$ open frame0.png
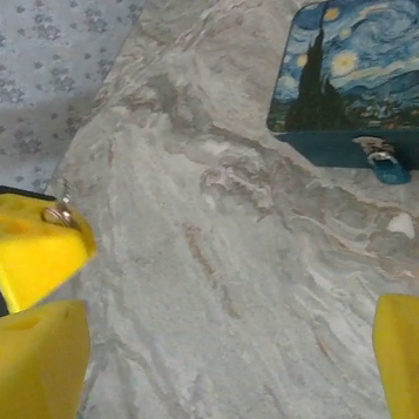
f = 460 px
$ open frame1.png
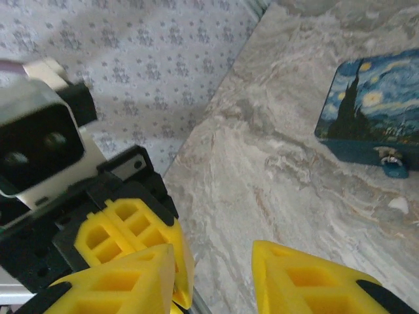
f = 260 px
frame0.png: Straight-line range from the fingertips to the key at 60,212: 112 mm.
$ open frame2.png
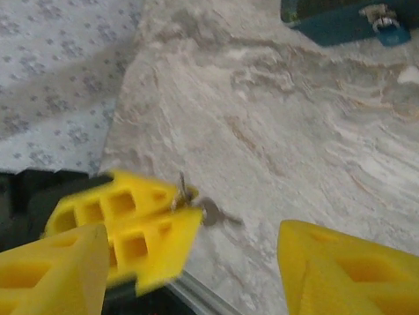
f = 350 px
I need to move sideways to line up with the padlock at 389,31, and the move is 184 mm right.
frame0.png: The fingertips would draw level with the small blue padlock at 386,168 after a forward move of 244 mm.
